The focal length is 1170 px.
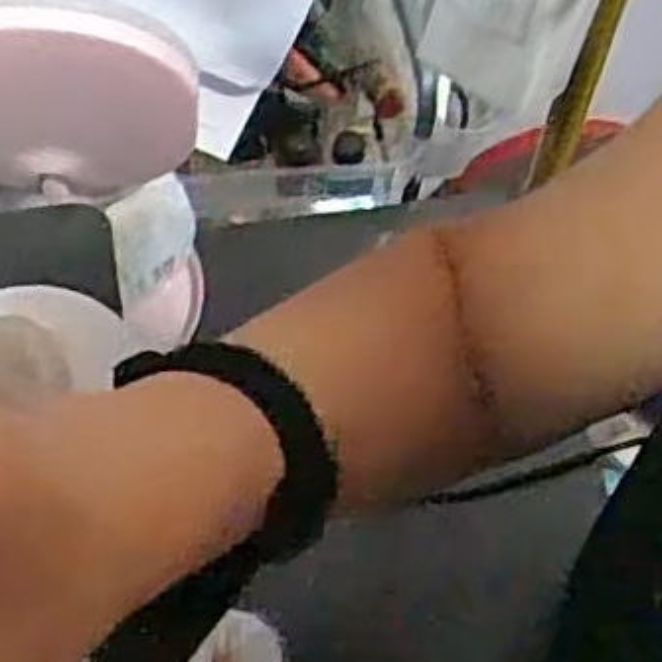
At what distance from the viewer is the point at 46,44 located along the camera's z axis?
0.502m

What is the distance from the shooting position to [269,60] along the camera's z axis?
27.07 inches

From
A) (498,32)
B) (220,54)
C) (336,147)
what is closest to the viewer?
(498,32)

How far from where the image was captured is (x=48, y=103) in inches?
21.69

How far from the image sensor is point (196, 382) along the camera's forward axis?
1.063ft

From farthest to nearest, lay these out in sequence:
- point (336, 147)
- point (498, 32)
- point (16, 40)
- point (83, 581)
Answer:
1. point (336, 147)
2. point (498, 32)
3. point (16, 40)
4. point (83, 581)

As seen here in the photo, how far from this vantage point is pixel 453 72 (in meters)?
0.610

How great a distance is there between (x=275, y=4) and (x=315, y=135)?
9.6 cm

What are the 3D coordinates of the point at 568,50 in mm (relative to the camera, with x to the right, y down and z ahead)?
(119, -141, 585)

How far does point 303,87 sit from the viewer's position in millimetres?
777

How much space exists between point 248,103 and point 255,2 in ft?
0.229

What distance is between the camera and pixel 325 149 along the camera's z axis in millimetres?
757

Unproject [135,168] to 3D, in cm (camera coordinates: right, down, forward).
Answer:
(-10.7, -8.8, 62.7)

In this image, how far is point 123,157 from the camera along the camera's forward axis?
23.90 inches

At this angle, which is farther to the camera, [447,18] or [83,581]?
[447,18]

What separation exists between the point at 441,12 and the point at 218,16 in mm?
167

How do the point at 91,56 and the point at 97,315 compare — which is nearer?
the point at 91,56

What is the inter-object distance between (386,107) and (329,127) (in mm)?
47

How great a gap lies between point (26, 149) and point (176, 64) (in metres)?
0.110

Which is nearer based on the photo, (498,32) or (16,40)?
(16,40)

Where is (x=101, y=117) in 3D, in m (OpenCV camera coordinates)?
(-0.114, -0.106, 0.568)

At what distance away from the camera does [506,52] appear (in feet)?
1.841
